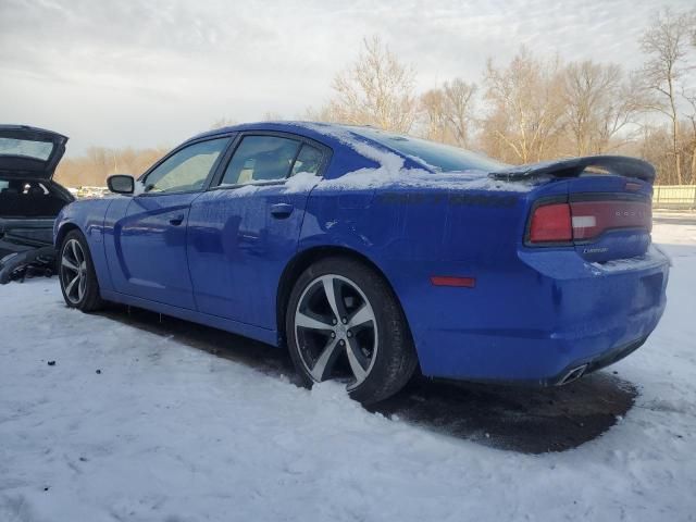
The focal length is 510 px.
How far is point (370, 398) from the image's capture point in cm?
243

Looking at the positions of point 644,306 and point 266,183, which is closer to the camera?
point 644,306

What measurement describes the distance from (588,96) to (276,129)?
35467mm

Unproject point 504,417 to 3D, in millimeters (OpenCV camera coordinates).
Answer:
(747, 747, 2457)

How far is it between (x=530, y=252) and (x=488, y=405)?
3.25 feet

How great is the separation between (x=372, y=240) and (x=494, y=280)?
586 millimetres

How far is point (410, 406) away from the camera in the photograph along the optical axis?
8.41ft

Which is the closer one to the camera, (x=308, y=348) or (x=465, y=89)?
(x=308, y=348)

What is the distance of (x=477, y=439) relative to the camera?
2.21 metres

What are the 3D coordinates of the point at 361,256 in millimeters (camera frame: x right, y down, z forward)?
(65, -23, 2457)

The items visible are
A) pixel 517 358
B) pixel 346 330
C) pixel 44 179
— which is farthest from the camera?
pixel 44 179

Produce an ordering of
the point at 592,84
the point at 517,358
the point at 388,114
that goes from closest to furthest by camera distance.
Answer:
1. the point at 517,358
2. the point at 388,114
3. the point at 592,84

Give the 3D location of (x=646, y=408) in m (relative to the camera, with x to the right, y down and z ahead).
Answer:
(1.49, 0.74, 2.56)

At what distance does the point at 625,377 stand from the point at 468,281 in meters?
1.61

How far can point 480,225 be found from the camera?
2.04 m

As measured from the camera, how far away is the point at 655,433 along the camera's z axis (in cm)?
228

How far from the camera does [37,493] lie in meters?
1.71

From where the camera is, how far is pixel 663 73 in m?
30.5

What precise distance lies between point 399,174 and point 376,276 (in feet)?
1.62

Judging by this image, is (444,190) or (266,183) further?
(266,183)

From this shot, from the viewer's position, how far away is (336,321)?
2561mm

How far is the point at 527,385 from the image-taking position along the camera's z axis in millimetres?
2066

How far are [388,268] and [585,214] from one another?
84cm
